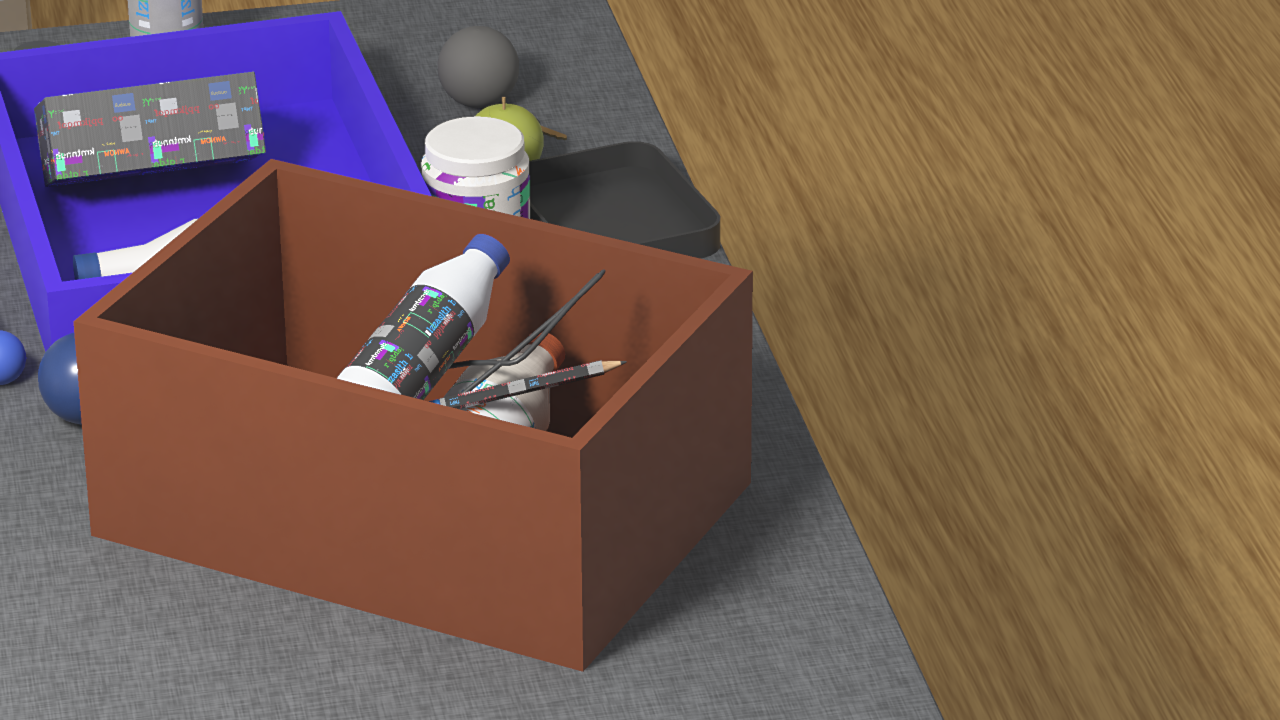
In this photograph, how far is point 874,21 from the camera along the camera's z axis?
5447mm

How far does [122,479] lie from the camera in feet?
9.650

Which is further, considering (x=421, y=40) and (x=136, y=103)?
(x=421, y=40)

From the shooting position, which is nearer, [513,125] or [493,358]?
[493,358]

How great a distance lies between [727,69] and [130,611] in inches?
99.63

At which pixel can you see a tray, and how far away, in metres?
(625,198), 3.394 metres

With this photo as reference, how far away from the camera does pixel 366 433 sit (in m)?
2.822

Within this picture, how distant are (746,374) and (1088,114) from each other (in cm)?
231.0

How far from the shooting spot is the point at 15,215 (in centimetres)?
328.1

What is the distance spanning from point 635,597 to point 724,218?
2139 millimetres

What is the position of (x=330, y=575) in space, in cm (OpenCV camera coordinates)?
(-20.7, 14.4, 289.5)

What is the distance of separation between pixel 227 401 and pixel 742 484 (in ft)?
1.255

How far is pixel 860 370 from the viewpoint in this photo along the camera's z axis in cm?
469.8

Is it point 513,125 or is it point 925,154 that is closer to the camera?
point 513,125

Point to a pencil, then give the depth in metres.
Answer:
[529, 384], 2.904 metres

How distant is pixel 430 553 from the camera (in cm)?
284.6

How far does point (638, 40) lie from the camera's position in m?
5.404

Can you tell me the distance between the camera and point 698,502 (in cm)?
295.2

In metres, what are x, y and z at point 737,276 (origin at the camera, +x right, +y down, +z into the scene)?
(0.066, -0.057, 2.942)
